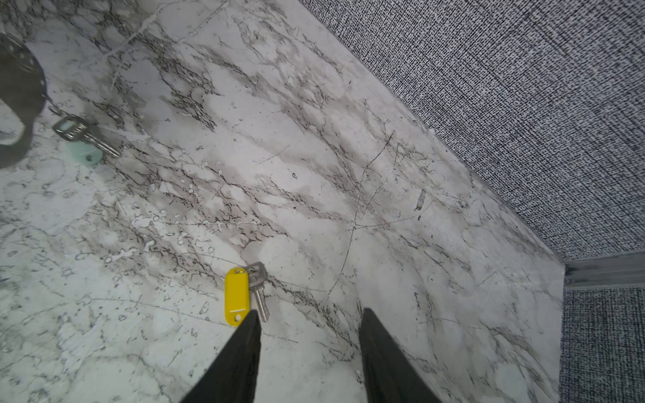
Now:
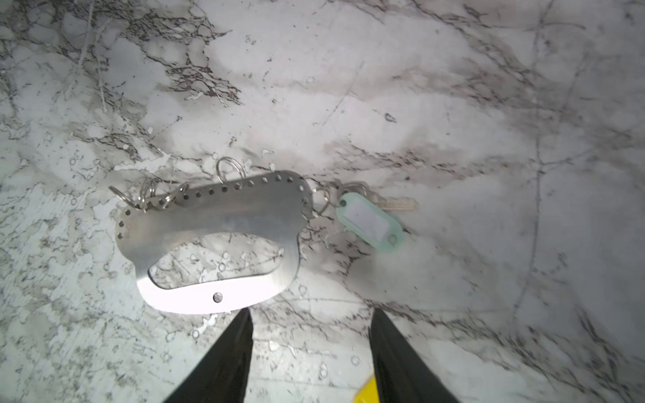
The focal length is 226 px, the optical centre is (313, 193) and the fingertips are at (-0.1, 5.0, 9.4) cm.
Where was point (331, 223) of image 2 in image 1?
[245, 216]
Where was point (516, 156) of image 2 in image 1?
[346, 216]
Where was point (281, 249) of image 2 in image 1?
[206, 220]
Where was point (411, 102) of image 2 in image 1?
[306, 173]
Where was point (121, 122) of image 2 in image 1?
[121, 101]
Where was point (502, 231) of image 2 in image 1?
[332, 250]
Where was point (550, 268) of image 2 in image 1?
[349, 275]
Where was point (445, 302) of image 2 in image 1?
[295, 280]
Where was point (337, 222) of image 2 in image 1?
[248, 216]
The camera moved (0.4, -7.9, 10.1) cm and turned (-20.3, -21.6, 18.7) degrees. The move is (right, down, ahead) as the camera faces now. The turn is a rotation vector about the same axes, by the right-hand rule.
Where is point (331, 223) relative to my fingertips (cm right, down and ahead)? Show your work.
Same point in image 1: (245, 216)
Lens distortion: small
With the camera's turn undone = (245, 216) rotated by (20.3, 21.6, -18.7) degrees = (329, 142)
Shift in y = 142 − 223 = -81 px
Pixels from centre = 142 − 193 = -51 px
Depth = (focal length × move down − pixels from centre × move ahead) / shift = (226 × (-7.9) − (-51) × 10.1) / (-81) = (-1785.4 − (-515.1)) / (-81) = -1270.3 / (-81) = 15.7 cm
Right of the camera = (x − centre x) × depth / focal length = (331 − 313) × 15.7 / 226 = 1.3 cm
Down from the camera = (y − centre y) × depth / focal length = (223 − 193) × 15.7 / 226 = 2.1 cm
Offset = (right, down, depth) − fingertips = (1.3, 2.1, 15.7) − (-0.1, 5.0, 9.4) = (1.4, -2.9, 6.3) cm
Between the fingers? no
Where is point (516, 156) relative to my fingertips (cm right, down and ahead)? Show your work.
Same point in image 1: (346, 216)
Lens distortion: small
With the camera's turn undone = (346, 216) rotated by (20.3, 21.6, -18.7) degrees = (438, 102)
Shift in x = 438 − 516 = -78 px
Pixels from centre = 438 − 313 = 125 px
Depth = (focal length × move right − pixels from centre × move ahead) / shift = (226 × 0.4 − 125 × 10.1) / (-78) = (90.4 − 1262.5) / (-78) = -1172.1 / (-78) = 15.0 cm
Right of the camera ≈ 13.6 cm
Down from the camera ≈ -2.3 cm
Offset = (right, down, depth) − fingertips = (13.6, -2.3, 15.0) − (-0.1, 5.0, 9.4) = (13.7, -7.3, 5.6) cm
Between the fingers? no
